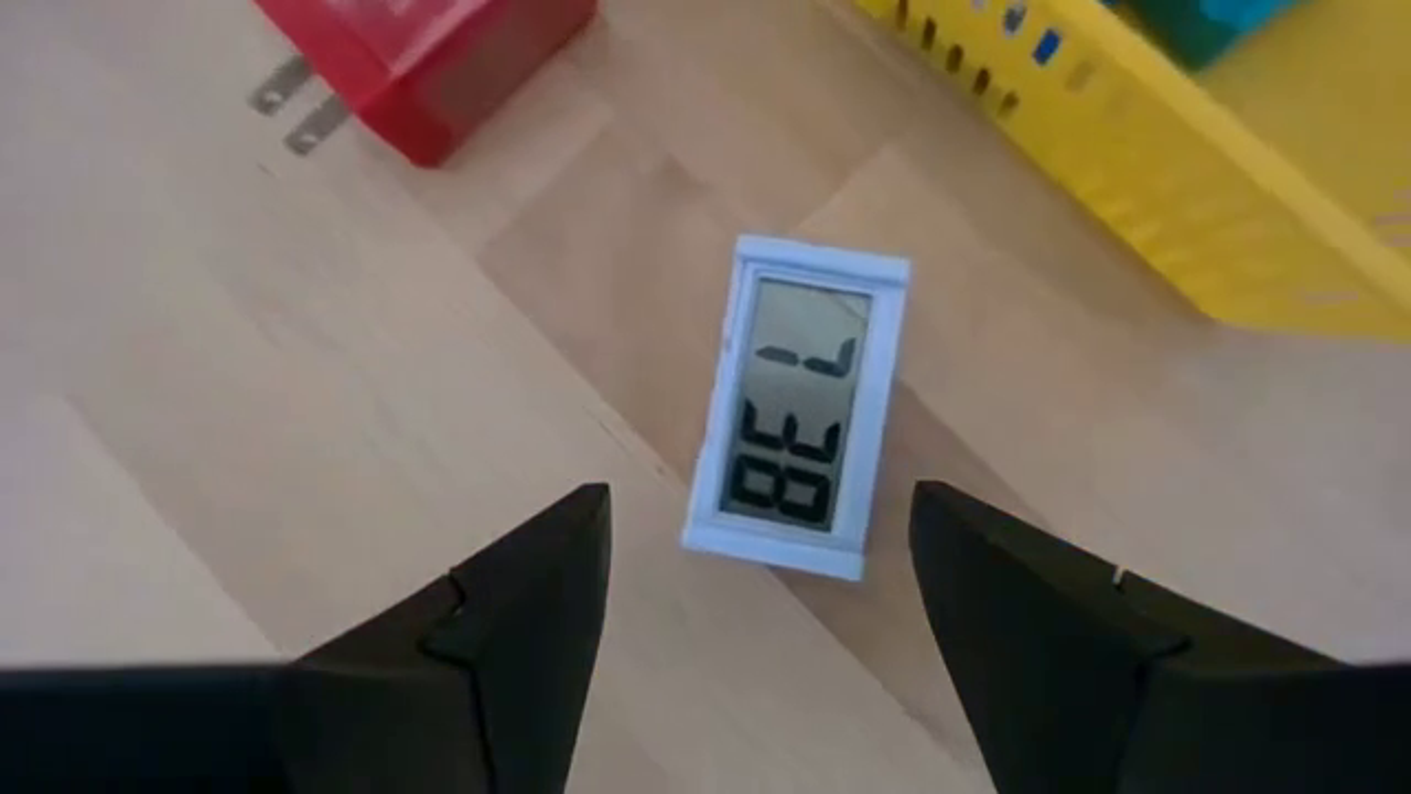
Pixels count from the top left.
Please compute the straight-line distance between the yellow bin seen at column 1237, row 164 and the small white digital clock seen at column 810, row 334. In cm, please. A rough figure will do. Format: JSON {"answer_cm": 7}
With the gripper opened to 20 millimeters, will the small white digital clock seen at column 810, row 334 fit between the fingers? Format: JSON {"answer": false}
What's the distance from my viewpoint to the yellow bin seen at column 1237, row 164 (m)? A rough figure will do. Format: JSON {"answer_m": 0.09}
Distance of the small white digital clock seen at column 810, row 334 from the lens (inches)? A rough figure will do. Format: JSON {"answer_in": 6}
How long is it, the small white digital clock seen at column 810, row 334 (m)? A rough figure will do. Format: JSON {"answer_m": 0.06}
